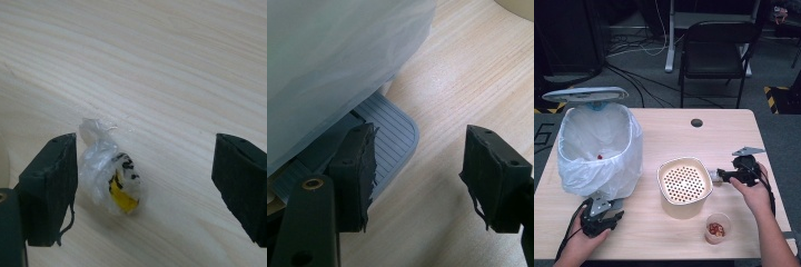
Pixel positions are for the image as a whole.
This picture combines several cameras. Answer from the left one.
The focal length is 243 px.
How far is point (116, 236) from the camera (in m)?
0.15
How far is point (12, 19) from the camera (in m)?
0.25
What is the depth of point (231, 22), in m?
0.25
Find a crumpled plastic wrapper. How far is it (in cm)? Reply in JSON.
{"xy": [110, 176], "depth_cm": 13.6}
